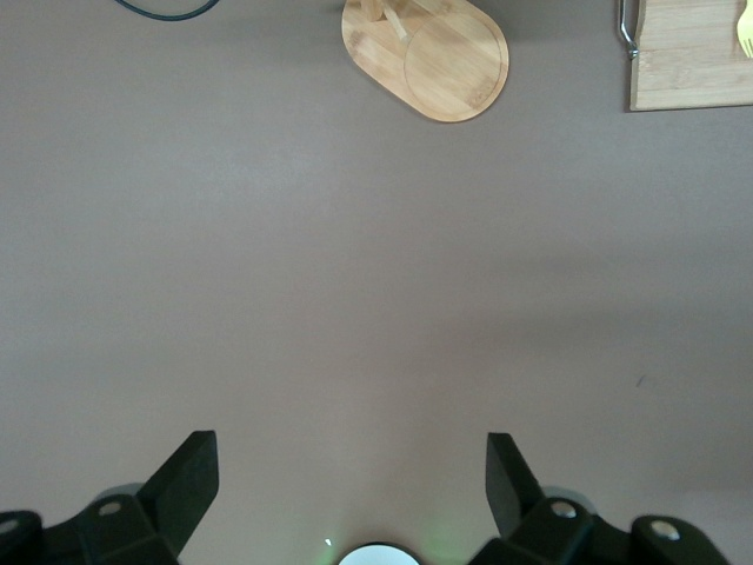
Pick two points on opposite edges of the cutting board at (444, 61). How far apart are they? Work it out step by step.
Real size: about 18.9 cm
Endpoints: (354, 61), (507, 61)
Apparent size = 507 - 354 = 153 px
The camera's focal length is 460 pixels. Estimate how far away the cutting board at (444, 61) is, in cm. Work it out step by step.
Depth = focal length * real size / apparent size = 460 * 18.9 / 153 = 56.8 cm
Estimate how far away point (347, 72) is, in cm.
57.8
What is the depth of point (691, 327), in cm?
61.5
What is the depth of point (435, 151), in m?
0.590
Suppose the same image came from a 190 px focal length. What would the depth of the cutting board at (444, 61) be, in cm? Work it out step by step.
Depth = focal length * real size / apparent size = 190 * 18.9 / 153 = 23.5 cm
